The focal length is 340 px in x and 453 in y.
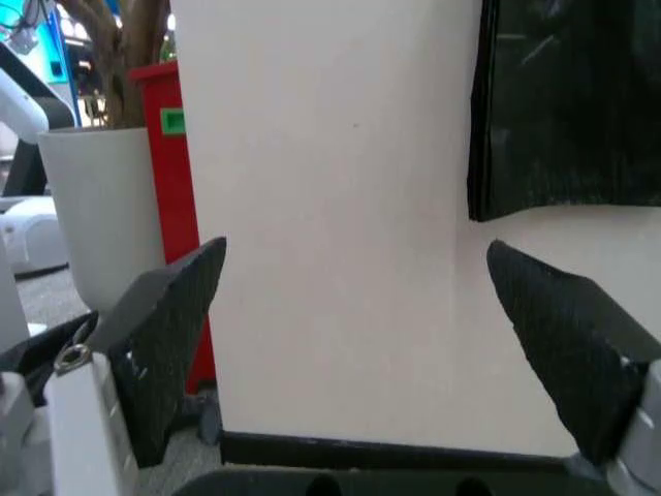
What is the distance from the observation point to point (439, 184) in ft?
1.655

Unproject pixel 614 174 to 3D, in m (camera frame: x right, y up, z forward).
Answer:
(0.388, 0.080, 0.449)

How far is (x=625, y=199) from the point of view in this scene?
18.08 inches

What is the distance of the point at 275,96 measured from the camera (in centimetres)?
50.4

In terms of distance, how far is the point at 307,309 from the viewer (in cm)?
58.4

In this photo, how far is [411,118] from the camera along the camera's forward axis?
486 millimetres

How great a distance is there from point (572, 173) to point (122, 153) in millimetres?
838

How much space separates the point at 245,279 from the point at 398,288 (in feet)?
0.861

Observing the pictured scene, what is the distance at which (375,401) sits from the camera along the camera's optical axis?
0.614 m

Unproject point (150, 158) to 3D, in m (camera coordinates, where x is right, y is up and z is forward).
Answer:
(-0.403, 0.160, 0.755)

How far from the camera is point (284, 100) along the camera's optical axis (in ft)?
1.652

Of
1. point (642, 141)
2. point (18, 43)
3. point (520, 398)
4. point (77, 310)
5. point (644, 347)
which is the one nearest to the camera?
point (644, 347)

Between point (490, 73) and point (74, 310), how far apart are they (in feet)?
4.383

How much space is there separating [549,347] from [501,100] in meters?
0.371

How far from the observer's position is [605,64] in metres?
0.406

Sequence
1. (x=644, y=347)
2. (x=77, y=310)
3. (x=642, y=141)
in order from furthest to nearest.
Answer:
(x=77, y=310) > (x=642, y=141) > (x=644, y=347)

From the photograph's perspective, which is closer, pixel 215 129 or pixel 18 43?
pixel 215 129

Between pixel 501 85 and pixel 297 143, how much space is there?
0.281 m

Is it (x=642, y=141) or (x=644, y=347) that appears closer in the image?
(x=644, y=347)

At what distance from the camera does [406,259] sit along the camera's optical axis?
0.540 m

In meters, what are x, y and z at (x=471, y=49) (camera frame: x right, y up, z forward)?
(0.196, 0.209, 0.455)

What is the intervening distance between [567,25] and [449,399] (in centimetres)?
45.1
